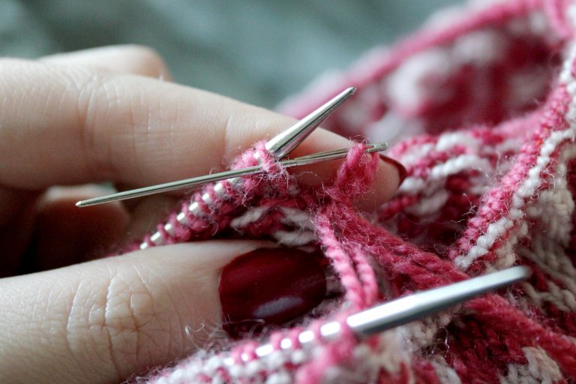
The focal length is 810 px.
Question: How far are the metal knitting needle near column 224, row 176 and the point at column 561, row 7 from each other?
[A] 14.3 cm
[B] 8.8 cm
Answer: B

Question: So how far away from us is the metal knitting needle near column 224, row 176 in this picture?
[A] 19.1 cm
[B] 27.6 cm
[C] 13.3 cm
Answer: C

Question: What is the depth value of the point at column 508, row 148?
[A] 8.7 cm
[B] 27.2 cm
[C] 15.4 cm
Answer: C

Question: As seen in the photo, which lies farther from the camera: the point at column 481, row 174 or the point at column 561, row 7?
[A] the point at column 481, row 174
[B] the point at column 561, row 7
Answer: B

